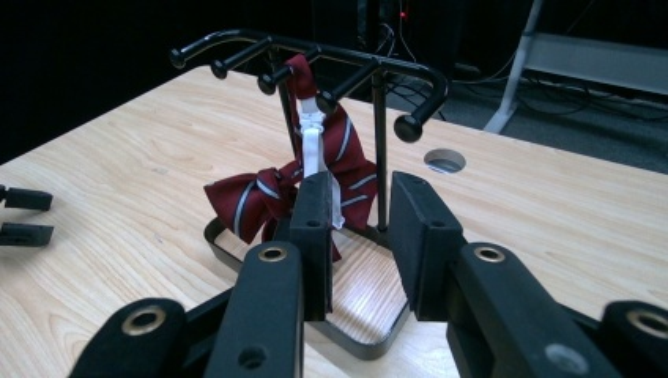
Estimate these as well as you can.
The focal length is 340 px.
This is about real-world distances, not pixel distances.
**Question:** Please give distance of the spot at (399,92) from the spot at (117,92). Reply in plain English.
**Answer:** The spot at (399,92) and the spot at (117,92) sit about 128.0 cm from each other.

**Question:** between the spot at (642,293) and the spot at (399,92) which is further from camera
Reply in plain English.
**Answer:** Out of the spot at (642,293) and the spot at (399,92), the one further from the camera is the spot at (399,92).

**Question:** How far away from the viewer does the spot at (117,92) sit? Reply in plain English.
**Answer:** From the viewpoint of this photo, the spot at (117,92) is 107.0 cm away.

